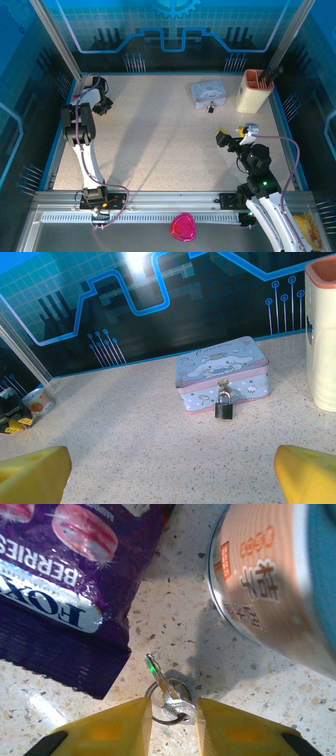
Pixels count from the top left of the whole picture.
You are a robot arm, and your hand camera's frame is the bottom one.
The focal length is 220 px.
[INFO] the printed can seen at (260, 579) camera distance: 0.047 meters
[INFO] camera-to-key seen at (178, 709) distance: 0.092 meters
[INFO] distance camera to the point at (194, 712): 0.094 meters
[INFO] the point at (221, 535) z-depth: 0.073 meters
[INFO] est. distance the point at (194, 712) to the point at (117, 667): 0.042 meters
